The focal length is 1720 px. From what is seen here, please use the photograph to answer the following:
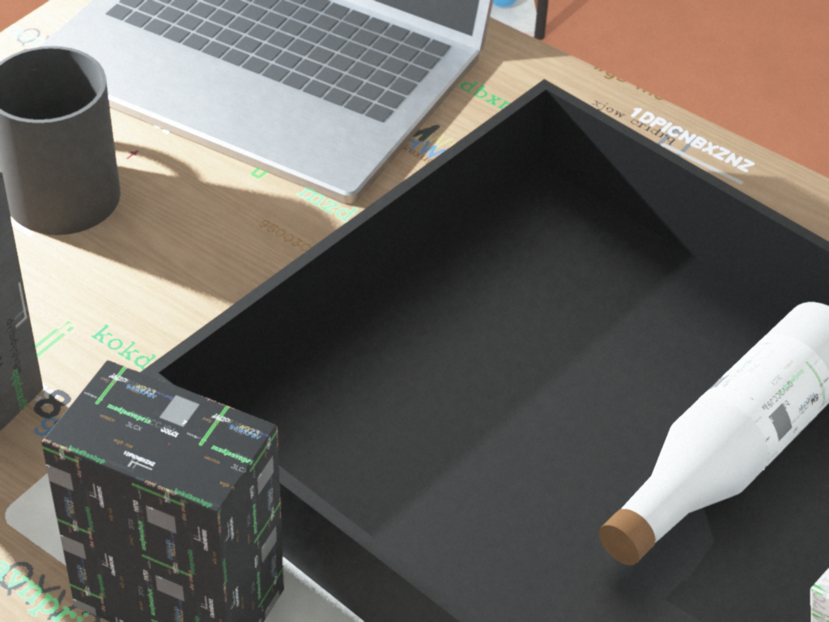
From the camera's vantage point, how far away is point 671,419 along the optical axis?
3.767ft

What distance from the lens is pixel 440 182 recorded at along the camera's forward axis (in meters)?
1.217

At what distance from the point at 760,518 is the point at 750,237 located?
214 millimetres

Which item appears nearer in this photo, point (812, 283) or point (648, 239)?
point (812, 283)

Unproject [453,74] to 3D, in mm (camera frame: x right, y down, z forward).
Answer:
(31, -190, 1377)

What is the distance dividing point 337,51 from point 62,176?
281mm

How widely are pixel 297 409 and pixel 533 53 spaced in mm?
427

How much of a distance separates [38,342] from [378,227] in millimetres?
246

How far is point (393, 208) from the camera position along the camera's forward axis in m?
1.186

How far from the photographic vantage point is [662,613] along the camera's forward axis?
104.3 cm

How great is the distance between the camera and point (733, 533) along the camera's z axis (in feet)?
3.561

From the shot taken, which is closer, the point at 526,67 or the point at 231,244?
the point at 231,244

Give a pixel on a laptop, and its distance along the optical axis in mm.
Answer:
[285,75], 1368 mm

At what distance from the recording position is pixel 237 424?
93.3 cm

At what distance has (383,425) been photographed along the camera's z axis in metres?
1.136

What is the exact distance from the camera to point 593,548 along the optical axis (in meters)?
1.074

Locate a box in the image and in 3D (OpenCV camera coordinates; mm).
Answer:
[165,503], at (-131, 101, 908)

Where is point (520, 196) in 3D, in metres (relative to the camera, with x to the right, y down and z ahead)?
(0.079, -0.086, 1.293)

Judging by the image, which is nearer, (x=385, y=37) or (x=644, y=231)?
(x=644, y=231)
